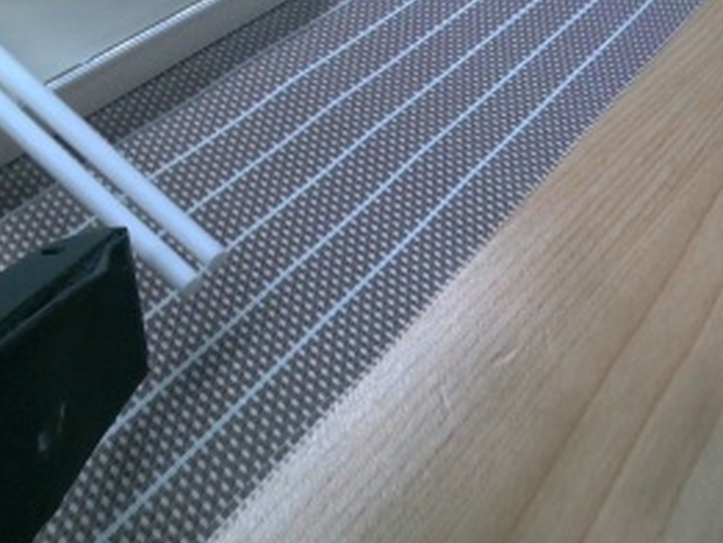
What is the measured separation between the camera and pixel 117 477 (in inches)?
4.05

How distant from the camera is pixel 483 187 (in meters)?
0.137

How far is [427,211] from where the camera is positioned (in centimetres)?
13.4

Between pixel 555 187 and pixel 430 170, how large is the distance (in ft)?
0.099

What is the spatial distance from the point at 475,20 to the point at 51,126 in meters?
0.117

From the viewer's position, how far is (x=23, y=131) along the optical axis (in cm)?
9.7

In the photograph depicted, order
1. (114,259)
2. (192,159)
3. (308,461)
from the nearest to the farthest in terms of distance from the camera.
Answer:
(114,259), (308,461), (192,159)

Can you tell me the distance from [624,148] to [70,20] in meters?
0.143

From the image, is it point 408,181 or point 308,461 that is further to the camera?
point 408,181

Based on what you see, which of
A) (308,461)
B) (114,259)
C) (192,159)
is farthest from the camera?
(192,159)

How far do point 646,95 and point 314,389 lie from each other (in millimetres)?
121

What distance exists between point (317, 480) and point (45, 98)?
0.082m

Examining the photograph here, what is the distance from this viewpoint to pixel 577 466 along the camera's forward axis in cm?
10.8

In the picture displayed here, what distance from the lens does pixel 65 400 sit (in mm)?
73

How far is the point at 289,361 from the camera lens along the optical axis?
0.376 feet

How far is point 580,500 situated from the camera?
4.13 inches

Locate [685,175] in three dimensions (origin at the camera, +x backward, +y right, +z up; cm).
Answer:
(-14.5, 8.1, 2.4)

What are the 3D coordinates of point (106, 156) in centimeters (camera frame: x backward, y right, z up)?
(-10.0, -4.1, 1.9)

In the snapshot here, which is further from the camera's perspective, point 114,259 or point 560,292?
point 560,292

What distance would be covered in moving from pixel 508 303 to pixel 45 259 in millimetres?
84

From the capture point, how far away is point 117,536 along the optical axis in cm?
9.9

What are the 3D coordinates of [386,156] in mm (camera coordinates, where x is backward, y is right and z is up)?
(-141, 6, 27)
